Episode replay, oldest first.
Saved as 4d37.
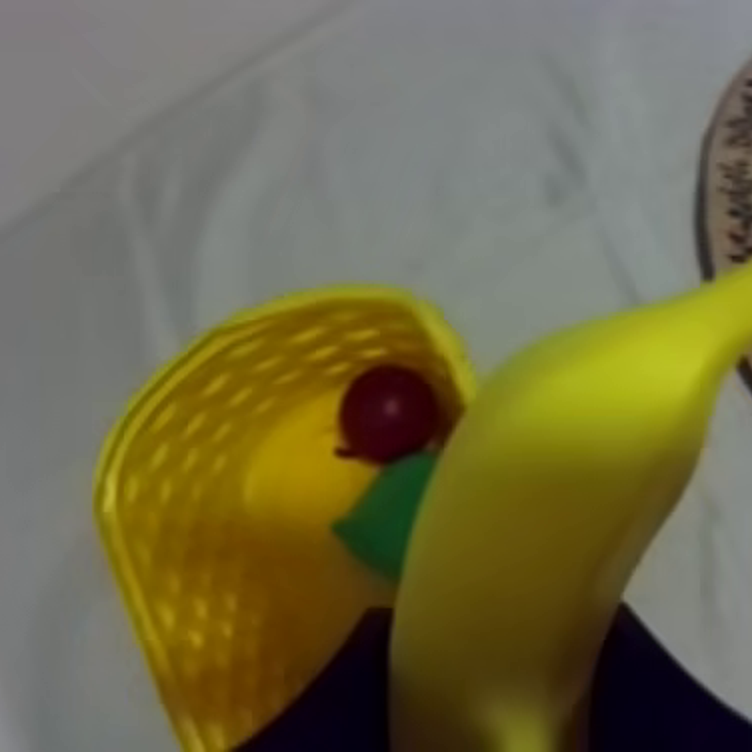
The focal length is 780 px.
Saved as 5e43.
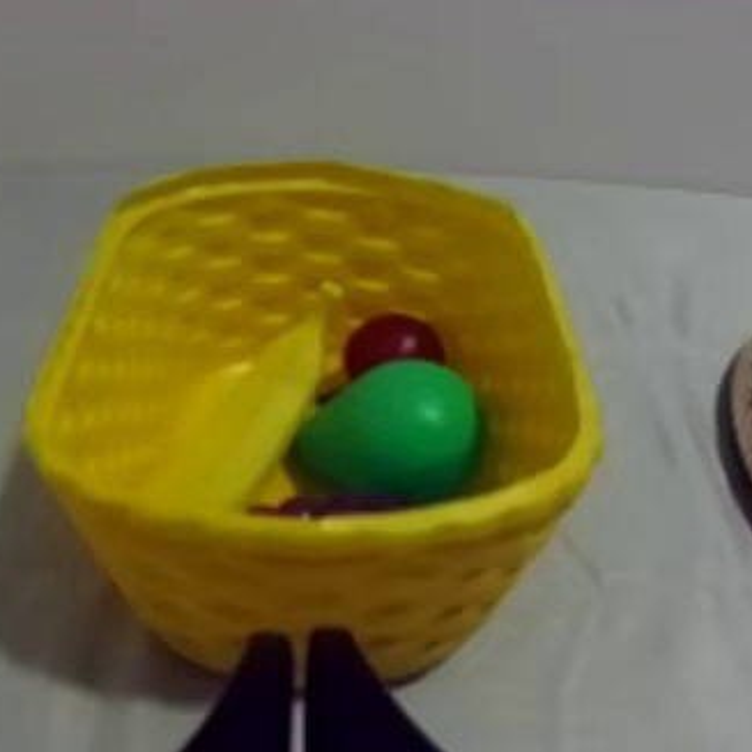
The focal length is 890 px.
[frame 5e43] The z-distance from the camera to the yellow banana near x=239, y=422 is 14.8 inches.
